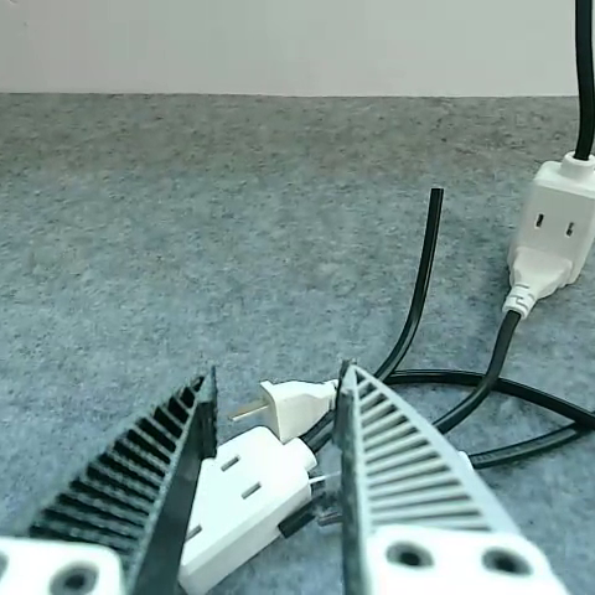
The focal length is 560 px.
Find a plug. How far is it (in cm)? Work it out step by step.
Location: (568, 197)
Edge pixels: (524, 318), (581, 162)
Apparent span = √((581 - 524)² + (318 - 162)²) = 166 px
Actual span ≈ 6.3 cm
Depth = focal length × actual span / apparent span = 560 × 6.3 / 166 = 21.3 cm
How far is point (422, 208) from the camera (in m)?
0.295
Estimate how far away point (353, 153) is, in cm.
34.2
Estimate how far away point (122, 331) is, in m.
0.254
